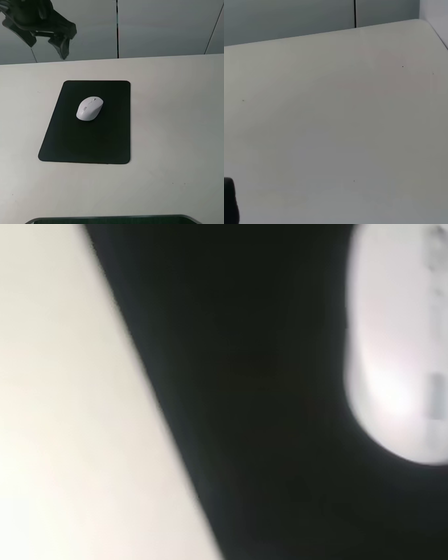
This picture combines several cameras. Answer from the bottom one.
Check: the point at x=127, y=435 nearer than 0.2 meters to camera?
no
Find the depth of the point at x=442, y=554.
About 0.317 meters.
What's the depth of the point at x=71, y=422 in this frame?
Around 0.341 meters.
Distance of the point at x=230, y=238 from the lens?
I'd say 0.319 meters.
